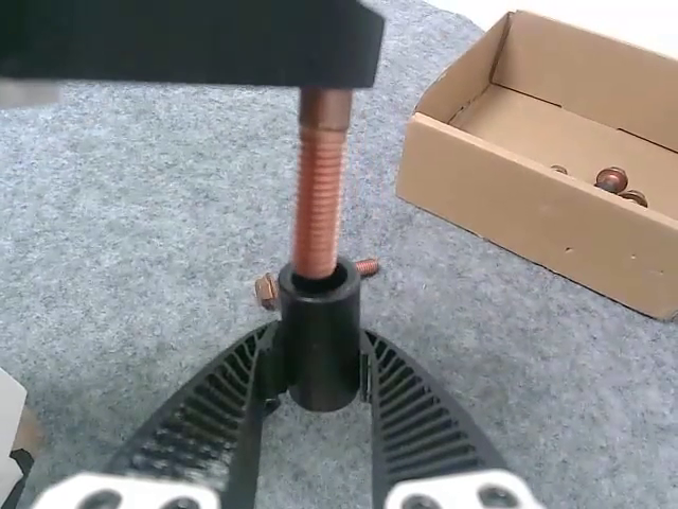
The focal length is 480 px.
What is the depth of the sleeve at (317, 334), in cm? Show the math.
Physical size ≈ 2.1 cm
Endpoints: (277, 333), (360, 336)
Size in pixels = sqrt((360 - 277)^2 + (336 - 333)^2) = 83 px
Distance from the camera = focal length * physical size / size in pixels = 480 * 2.1 / 83 = 12.1 cm
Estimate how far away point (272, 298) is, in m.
0.26
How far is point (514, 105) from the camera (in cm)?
41.7
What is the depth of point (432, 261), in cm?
30.5
